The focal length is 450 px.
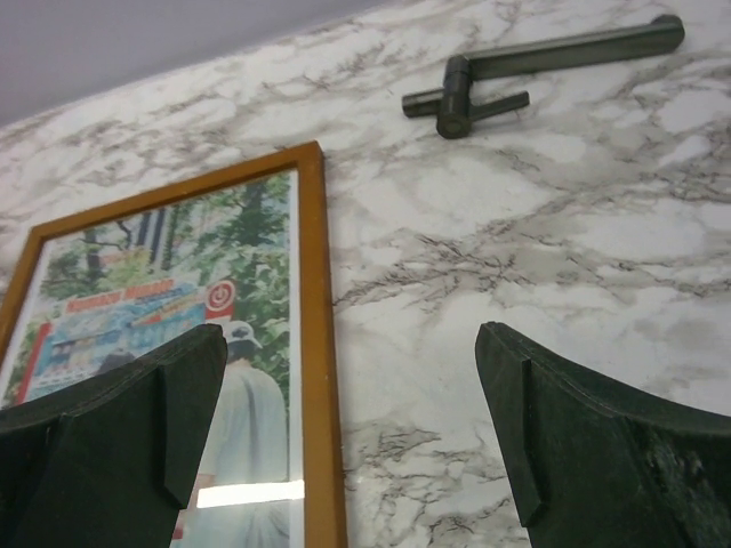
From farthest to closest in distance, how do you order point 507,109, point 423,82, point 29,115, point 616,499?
point 29,115, point 423,82, point 507,109, point 616,499

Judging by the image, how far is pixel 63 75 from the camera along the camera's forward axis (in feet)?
2.032

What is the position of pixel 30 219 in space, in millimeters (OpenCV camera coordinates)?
(-403, -68, 528)

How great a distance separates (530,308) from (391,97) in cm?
26.5

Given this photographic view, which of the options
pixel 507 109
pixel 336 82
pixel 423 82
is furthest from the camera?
pixel 336 82

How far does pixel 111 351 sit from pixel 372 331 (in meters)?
0.226

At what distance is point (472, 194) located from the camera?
0.364m

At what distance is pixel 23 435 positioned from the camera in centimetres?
6.4

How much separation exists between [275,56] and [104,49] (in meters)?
0.240

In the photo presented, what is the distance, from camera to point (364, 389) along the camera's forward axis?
308 millimetres

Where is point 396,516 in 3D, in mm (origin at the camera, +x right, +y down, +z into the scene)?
(17, 142, 264)

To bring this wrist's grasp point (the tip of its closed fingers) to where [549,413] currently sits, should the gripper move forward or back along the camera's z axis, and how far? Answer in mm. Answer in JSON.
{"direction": "back", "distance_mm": 56}

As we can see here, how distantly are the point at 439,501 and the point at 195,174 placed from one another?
398mm

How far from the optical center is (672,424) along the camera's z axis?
64 millimetres

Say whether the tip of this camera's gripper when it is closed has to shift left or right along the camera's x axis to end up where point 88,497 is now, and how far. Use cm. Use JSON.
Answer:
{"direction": "left", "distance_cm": 4.3}

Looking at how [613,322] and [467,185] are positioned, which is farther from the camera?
[467,185]

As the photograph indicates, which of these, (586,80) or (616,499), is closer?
(616,499)

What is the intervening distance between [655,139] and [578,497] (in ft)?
1.146

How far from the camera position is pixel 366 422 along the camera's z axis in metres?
0.296

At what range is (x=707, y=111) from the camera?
34.1 cm

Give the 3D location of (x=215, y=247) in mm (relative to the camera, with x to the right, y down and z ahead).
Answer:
(-137, -26, 400)

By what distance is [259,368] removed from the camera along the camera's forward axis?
327 millimetres

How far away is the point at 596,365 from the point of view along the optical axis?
0.274 m

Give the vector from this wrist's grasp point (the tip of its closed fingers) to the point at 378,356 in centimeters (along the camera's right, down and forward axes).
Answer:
(1.3, 3.7, 16.8)

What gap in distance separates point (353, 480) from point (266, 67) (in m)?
0.478

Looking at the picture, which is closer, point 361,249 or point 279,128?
point 361,249

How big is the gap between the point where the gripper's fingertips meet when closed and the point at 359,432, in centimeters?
16.7
